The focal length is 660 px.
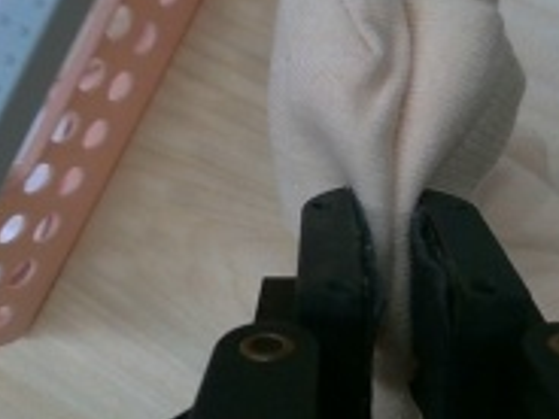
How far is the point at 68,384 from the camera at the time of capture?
0.214m

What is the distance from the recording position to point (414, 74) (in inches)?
3.81

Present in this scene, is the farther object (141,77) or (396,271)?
(141,77)

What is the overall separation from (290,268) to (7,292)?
0.260 feet

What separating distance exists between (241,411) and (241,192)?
13.9cm

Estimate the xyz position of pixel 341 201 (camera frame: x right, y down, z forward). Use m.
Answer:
(0.010, -0.001, 0.099)

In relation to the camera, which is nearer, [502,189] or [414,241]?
[414,241]

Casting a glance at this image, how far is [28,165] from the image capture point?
0.537 feet

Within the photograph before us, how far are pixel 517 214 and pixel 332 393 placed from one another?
11.5 centimetres

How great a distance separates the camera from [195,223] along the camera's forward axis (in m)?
0.203

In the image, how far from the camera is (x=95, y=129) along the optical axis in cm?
18.6

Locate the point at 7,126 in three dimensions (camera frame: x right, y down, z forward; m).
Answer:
(-0.052, -0.016, 0.129)

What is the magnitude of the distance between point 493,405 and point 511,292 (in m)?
0.014

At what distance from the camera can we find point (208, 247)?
202mm

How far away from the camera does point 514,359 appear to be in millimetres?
74

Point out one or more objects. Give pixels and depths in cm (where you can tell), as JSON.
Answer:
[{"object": "grey handle", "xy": [44, 7], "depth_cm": 12.3}, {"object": "beige sock", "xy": [399, 68]}]

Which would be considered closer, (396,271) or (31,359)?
(396,271)

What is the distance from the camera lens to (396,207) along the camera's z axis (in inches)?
3.87
